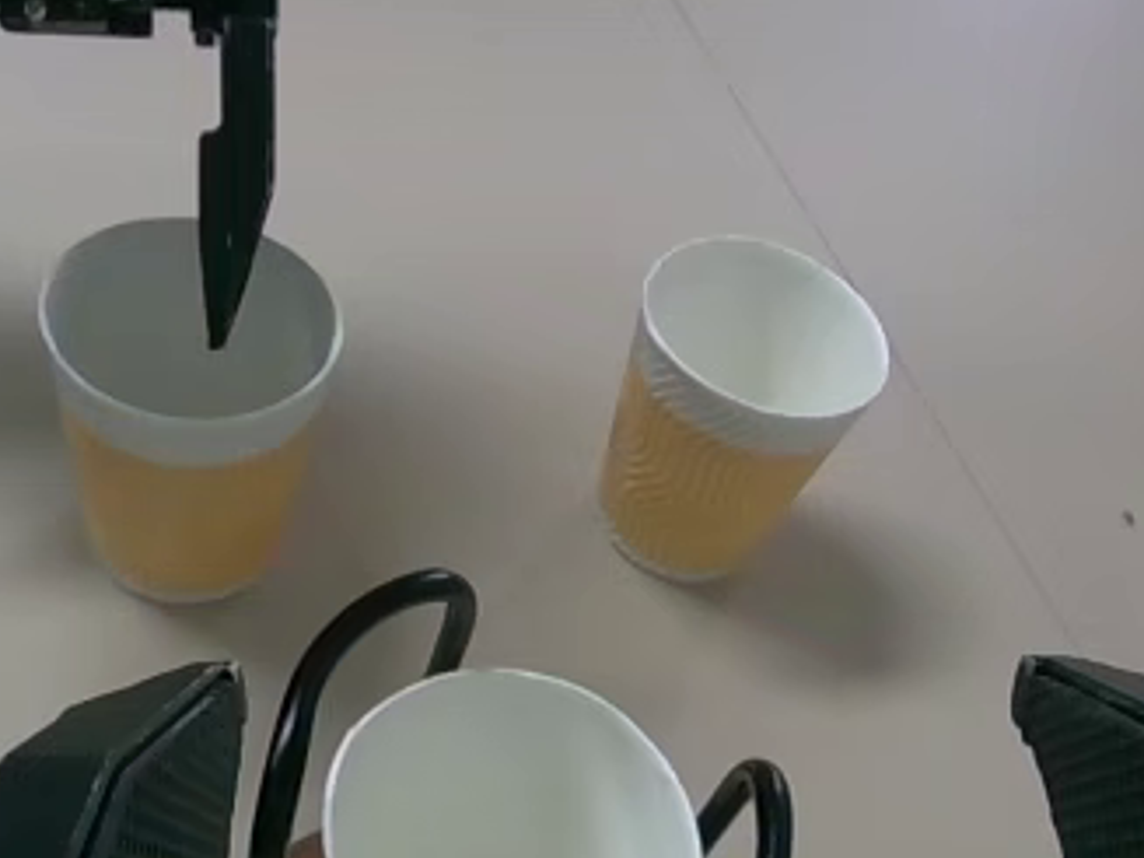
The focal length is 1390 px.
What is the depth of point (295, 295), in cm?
35.0
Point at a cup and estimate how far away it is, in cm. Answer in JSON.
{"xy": [190, 436], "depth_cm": 32.0}
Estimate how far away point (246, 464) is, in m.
0.34
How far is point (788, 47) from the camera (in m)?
0.63
